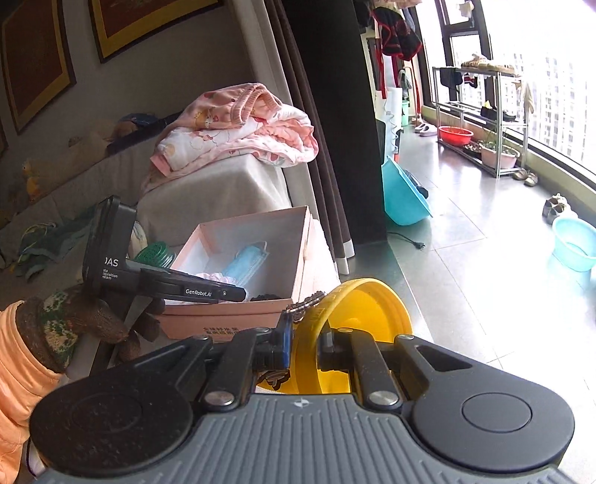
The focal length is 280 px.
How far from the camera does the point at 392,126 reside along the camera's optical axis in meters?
1.281

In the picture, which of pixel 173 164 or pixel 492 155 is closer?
pixel 173 164

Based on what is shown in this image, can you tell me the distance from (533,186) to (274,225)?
1934 mm

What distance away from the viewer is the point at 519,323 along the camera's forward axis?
73.9 centimetres

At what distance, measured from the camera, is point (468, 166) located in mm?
1796

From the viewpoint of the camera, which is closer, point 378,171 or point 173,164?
point 173,164

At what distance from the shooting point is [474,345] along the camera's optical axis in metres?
0.740

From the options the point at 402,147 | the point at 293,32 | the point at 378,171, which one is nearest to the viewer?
the point at 293,32

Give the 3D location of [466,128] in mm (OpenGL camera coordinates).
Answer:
(1597, 1195, -2155)

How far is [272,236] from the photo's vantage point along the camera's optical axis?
45.5 cm

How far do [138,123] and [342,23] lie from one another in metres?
0.955

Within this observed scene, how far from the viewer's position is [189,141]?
1.533 ft

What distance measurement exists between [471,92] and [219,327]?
2753 mm

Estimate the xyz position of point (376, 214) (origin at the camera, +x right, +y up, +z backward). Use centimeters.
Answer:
(32.2, 15.9, -116.4)

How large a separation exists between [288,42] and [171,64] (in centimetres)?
70.9

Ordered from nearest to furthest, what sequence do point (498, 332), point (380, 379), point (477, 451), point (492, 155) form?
point (477, 451)
point (380, 379)
point (498, 332)
point (492, 155)

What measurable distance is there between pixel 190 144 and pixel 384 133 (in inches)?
43.63

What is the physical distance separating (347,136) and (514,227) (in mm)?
1003

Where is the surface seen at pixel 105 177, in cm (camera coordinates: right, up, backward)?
(-92.0, 35.0, -103.3)

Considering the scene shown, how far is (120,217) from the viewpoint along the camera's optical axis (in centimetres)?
19.3

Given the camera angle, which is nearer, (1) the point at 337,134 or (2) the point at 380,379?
(2) the point at 380,379

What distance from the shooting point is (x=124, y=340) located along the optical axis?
207 millimetres

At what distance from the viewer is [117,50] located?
869 millimetres
